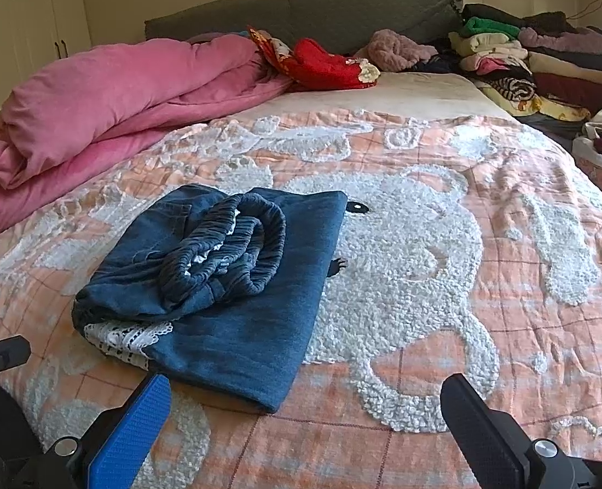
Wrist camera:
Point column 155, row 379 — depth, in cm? 9.5 centimetres
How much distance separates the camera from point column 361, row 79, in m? 1.058 metres
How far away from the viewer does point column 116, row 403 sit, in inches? 8.0 inches
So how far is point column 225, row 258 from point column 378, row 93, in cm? 94.4 centimetres
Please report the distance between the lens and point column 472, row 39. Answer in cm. 130.2 centimetres
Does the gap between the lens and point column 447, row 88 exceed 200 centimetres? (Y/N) N
